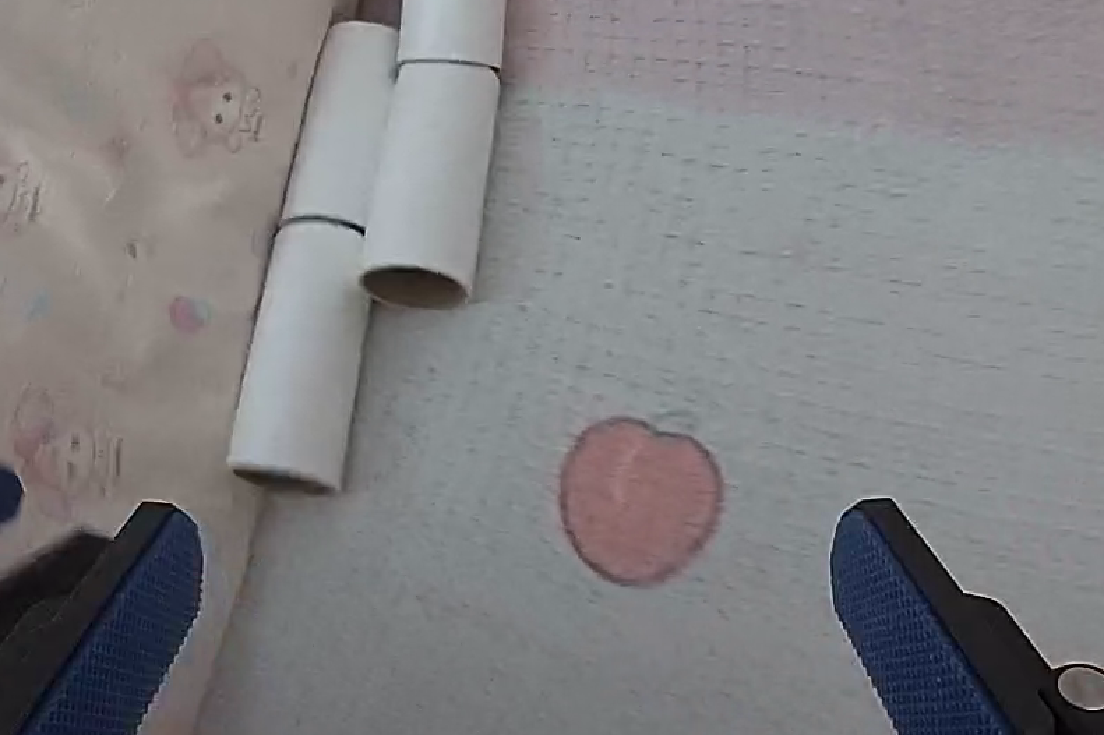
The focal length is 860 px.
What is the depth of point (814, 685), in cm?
20.5
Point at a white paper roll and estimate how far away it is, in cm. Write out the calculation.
Location: (423, 223)
Endpoints: (413, 305), (445, 63)
Apparent span = √((445 − 413)² + (305 − 63)²) = 244 px
Actual span ≈ 9.5 cm
Depth = focal length × actual span / apparent span = 860 × 9.5 / 244 = 33.5 cm
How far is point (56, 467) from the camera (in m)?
0.259
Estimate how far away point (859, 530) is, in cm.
9.6
